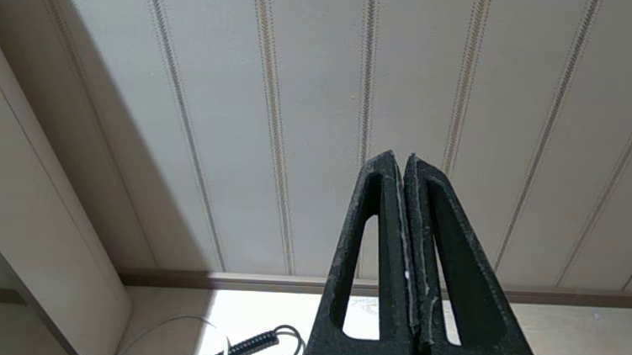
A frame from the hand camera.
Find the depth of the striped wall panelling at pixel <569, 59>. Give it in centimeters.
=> approximately 46.5 centimeters
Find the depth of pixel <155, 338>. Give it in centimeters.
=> approximately 76.5 centimeters
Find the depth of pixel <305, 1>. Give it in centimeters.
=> approximately 46.9 centimeters
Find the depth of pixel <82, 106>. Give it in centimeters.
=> approximately 60.2 centimeters
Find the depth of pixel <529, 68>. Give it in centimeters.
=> approximately 47.7 centimeters
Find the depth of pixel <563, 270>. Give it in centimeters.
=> approximately 68.4 centimeters
